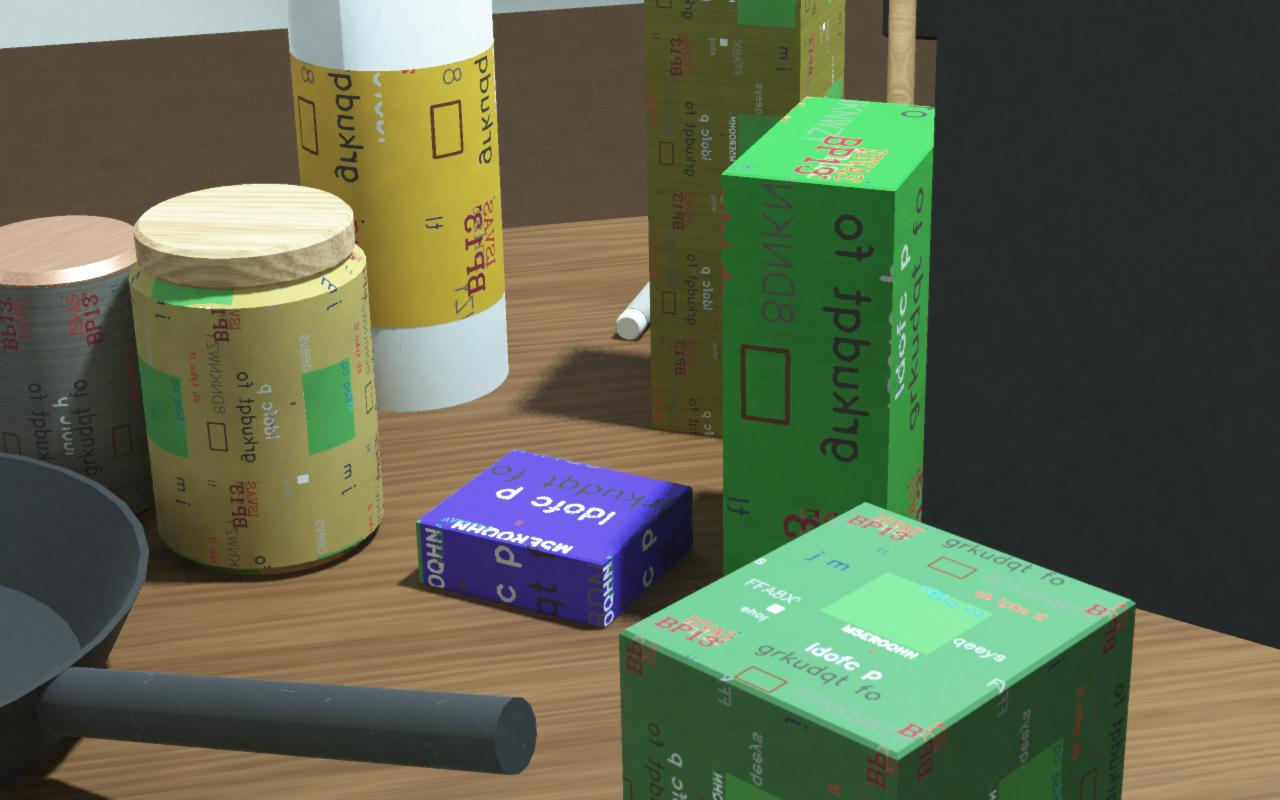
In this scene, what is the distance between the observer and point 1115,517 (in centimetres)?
64.4

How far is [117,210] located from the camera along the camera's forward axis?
159.41 inches

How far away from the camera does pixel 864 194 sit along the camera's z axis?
2.488 feet

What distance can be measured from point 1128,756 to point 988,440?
0.477 feet

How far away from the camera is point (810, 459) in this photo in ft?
2.637

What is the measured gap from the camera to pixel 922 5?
2.315 meters

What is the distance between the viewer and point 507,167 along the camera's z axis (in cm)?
423.4

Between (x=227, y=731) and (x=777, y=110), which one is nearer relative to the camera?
(x=227, y=731)

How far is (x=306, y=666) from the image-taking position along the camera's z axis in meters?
0.807

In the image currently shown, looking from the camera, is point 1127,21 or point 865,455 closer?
point 1127,21

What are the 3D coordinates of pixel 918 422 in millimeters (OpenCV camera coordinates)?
(101, 8, 831)

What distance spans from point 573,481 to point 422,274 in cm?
15.4

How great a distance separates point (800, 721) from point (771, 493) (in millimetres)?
427

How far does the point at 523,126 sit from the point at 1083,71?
12.838 ft

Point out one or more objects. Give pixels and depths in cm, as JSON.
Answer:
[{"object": "box", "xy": [824, 320], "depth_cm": 78.1}, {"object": "can", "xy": [73, 352], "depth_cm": 87.7}]

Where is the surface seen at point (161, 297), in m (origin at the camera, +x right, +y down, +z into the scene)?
(-0.174, -0.037, 0.831)

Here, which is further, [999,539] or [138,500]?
[138,500]

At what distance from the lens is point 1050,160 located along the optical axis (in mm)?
618
